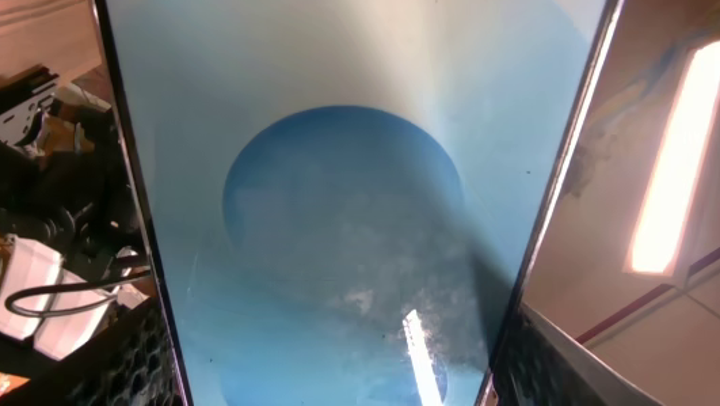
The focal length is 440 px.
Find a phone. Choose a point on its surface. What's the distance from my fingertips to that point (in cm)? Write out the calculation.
Where the fingertips would meet: at (331, 318), depth: about 9.5 cm
Phone: at (354, 59), depth: about 6.5 cm
Forward = object depth - fingertip depth = 6.5 - 9.5 = -3.0 cm
Right of the fingertips: about 0.4 cm
Down from the fingertips: about -4.9 cm
Distance = sqrt(forward^2 + right^2 + down^2) = sqrt((-3.0)^2 + 0.4^2 + (-4.9)^2) = 5.8 cm
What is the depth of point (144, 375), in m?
0.076
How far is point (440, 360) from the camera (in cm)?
8.8
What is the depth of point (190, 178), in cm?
7.3
